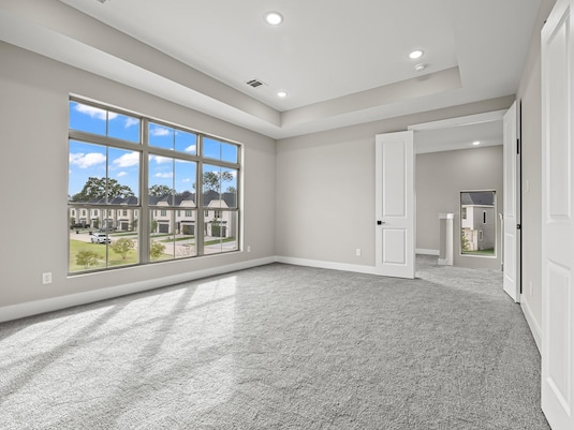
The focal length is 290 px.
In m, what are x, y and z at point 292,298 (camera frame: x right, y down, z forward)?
(0.08, 1.06, 3.69)

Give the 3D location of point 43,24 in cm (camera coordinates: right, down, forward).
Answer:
(-220, -173, 272)

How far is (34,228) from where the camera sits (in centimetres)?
316

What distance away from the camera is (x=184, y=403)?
1.64 metres

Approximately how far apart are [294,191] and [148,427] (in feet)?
16.8

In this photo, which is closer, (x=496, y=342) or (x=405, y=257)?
(x=496, y=342)

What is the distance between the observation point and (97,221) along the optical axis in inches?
151

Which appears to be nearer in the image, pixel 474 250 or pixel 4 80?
pixel 4 80

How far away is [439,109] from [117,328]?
17.2ft

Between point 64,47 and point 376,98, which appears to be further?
point 376,98

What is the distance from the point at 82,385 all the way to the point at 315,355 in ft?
5.01

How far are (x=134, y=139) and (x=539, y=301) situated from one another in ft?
16.4

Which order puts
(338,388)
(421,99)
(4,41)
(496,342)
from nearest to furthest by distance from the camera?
(338,388) → (496,342) → (4,41) → (421,99)

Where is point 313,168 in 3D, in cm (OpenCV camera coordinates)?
(57, -96, 598)

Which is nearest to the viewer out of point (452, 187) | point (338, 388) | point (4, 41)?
point (338, 388)

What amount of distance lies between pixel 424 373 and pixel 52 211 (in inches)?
154

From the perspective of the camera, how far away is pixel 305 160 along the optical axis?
6108 millimetres

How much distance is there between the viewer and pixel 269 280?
469cm

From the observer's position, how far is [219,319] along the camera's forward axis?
9.79ft

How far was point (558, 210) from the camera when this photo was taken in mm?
1393

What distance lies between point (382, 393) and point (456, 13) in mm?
3052

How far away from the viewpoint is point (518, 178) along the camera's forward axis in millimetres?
3420

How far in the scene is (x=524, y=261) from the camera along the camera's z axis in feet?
10.5
